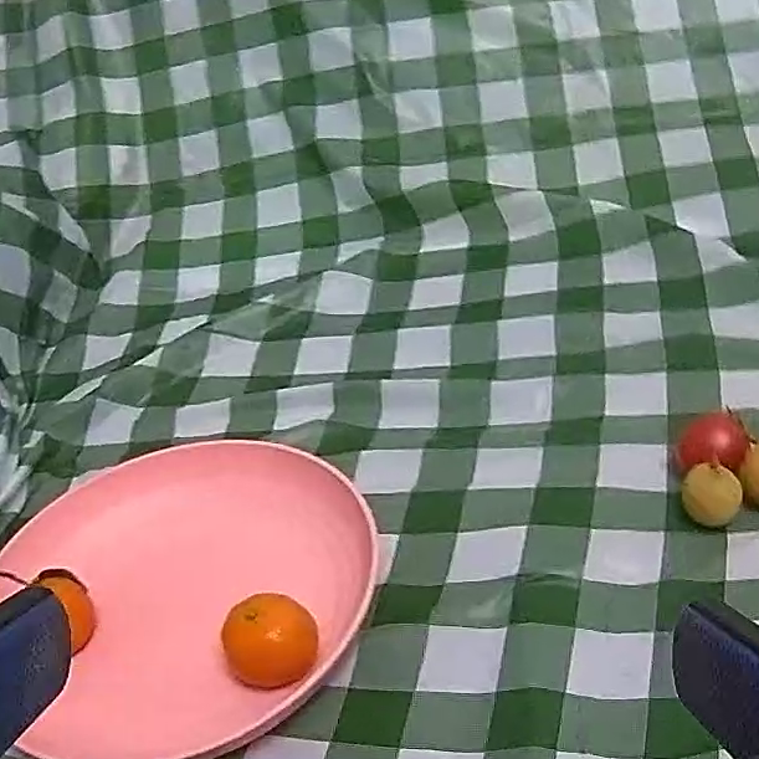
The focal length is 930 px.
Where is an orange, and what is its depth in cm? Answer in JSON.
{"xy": [268, 629], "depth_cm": 35.5}
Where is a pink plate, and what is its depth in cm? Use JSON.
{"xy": [193, 528], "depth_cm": 44.9}
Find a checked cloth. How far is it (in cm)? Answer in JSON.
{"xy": [455, 68], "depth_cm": 64.9}
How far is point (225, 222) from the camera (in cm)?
69.0
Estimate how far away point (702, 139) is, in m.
0.589
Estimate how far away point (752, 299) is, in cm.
49.7
